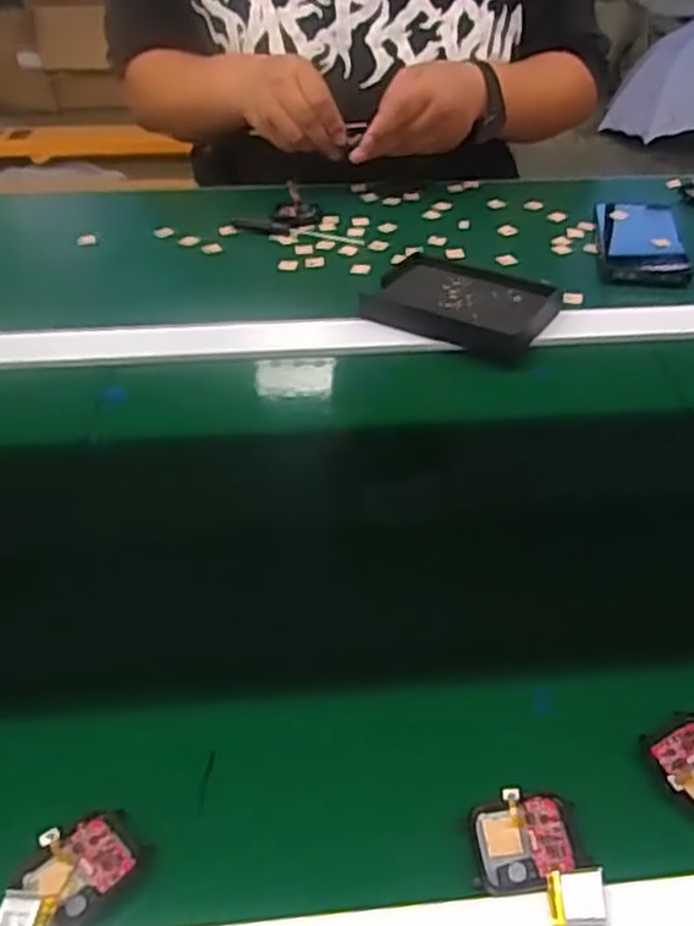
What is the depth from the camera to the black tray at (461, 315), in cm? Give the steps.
Edge pixels: (380, 280), (548, 326)
True span across the view ≈ 14.1 cm
Span in pixels = √((548 − 380)² + (326 − 280)²) = 174 px
Focal length ≈ 820 px
Distance = focal length × true span / span in pixels = 820 × 14.1 / 174 = 66.4 cm
